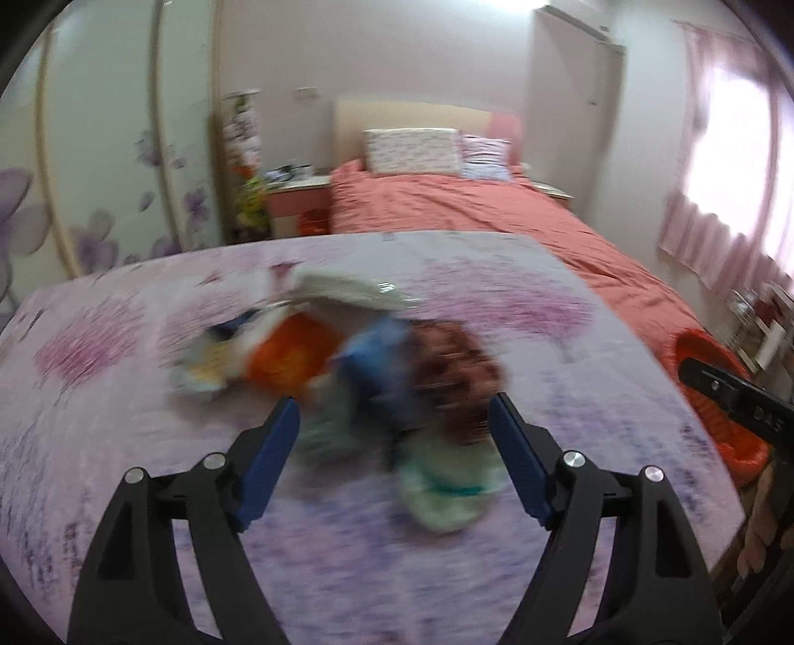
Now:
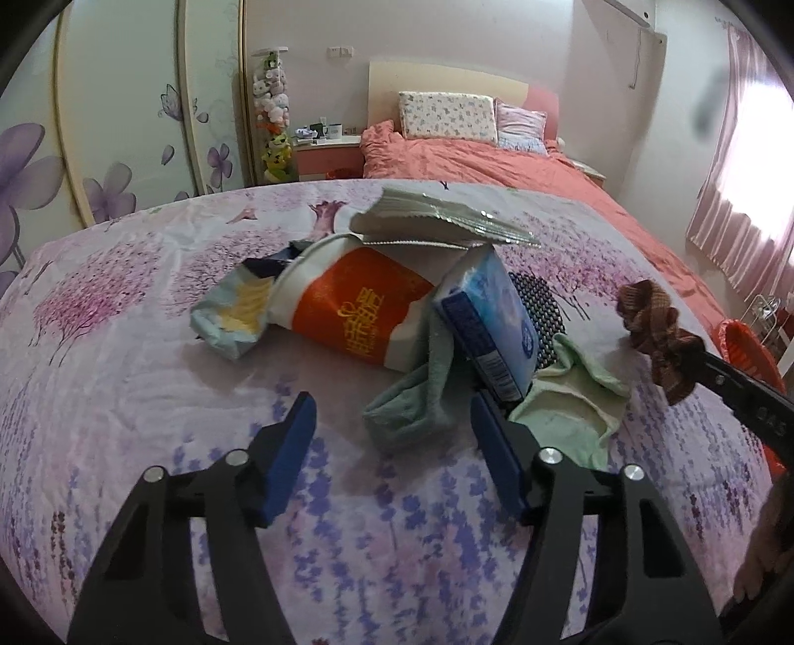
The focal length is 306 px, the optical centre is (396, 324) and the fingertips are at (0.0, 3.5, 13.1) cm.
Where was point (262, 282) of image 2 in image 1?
[223, 344]
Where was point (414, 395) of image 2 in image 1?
[332, 426]
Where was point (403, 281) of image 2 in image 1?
[331, 338]
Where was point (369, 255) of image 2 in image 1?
[304, 319]
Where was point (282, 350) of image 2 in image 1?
[242, 395]
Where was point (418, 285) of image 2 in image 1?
[342, 340]
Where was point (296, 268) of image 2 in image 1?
[247, 333]
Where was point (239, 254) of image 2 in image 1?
[209, 315]
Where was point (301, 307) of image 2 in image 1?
[250, 364]
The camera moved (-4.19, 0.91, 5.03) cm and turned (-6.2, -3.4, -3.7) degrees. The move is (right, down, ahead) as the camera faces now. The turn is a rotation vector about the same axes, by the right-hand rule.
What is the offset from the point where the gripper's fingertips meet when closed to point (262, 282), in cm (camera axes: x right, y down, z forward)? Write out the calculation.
Same point in image 1: (223, 344)
Lens distortion: too large to triangulate
Estimated depth ≈ 17.6 cm
Right of the camera ≈ -8.3 cm
Down from the camera ≈ -2.6 cm
From the fingertips = (right, down, depth) - fingertips = (-8.3, -2.6, 17.6) - (0.0, 3.5, 13.1) = (-8.3, -6.1, 4.5) cm
Would closing now pinch that exact spot? no
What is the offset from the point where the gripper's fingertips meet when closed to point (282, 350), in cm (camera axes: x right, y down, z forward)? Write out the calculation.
Same point in image 1: (242, 395)
Lens distortion: too large to triangulate
Estimated depth ≈ 17.8 cm
Right of the camera ≈ -7.0 cm
Down from the camera ≈ 1.6 cm
From the fingertips = (right, down, depth) - fingertips = (-7.0, 1.6, 17.8) - (0.0, 3.5, 13.1) = (-7.0, -1.9, 4.7) cm
Would closing now pinch that exact spot? no
